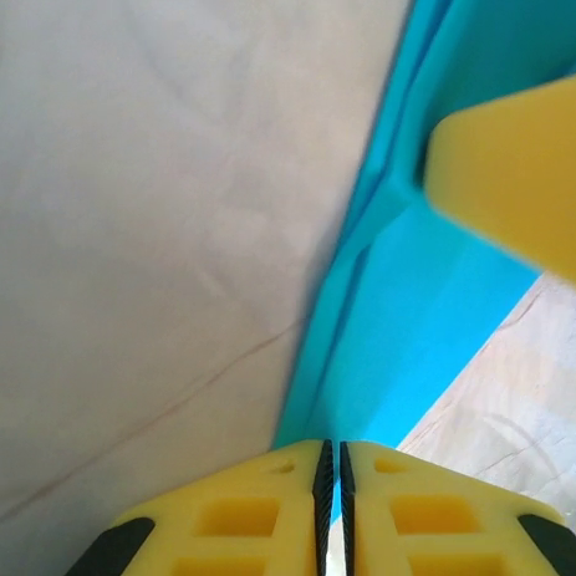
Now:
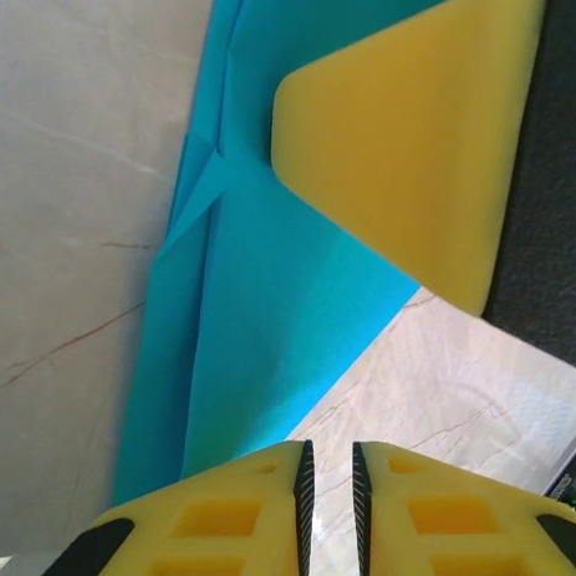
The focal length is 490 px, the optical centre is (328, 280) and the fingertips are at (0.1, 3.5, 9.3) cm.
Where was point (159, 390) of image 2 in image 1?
[310, 399]
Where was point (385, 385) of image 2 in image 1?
[468, 410]
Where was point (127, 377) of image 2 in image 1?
[289, 385]
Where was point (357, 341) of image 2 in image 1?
[459, 361]
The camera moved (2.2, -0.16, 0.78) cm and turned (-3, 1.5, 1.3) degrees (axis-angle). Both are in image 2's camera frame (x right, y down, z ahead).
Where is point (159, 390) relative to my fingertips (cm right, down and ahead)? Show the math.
Same point in image 1: (310, 399)
Lens distortion: small
Without the rotation = (310, 399) rotated by (3, -1.5, -1.3) degrees = (300, 373)
Shift in x = 300 - 159 = 141 px
Pixels from centre = 300 - 328 = -28 px
Depth = (focal length * move right - pixels from centre * move ahead) / shift = (490 * 2.2 - (-28) * 0.78) / 141 = (1078 - (-21.84)) / 141 = 1099.84 / 141 = 7.8 cm
Right of the camera = (x - centre x) * depth / focal length = (159 - 328) * 7.8 / 490 = -2.7 cm
Down from the camera = (y - centre y) * depth / focal length = (390 - 280) * 7.8 / 490 = 1.8 cm
From the fingertips = (right, down, depth) - fingertips = (-2.7, 1.8, 7.8) - (0.1, 3.5, 9.3) = (-2.8, -1.7, -1.5) cm
Between the fingers? no
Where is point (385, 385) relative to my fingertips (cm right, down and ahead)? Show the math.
Same point in image 1: (468, 410)
Lens distortion: small
Without the rotation = (468, 410) rotated by (3, -1.5, -1.3) degrees = (455, 379)
Shift in x = 455 - 385 = 70 px
Pixels from centre = 455 - 328 = 127 px
Depth = (focal length * move right - pixels from centre * move ahead) / shift = (490 * 2.2 - 127 * 0.78) / 70 = (1078 - 99.06) / 70 = 978.94 / 70 = 14.0 cm
Right of the camera = (x - centre x) * depth / focal length = (385 - 328) * 14.0 / 490 = 1.6 cm
Down from the camera = (y - centre y) * depth / focal length = (385 - 280) * 14.0 / 490 = 3.0 cm
From the fingertips = (right, down, depth) - fingertips = (1.6, 3.0, 14.0) - (0.1, 3.5, 9.3) = (1.5, -0.5, 4.7) cm
Between the fingers? no
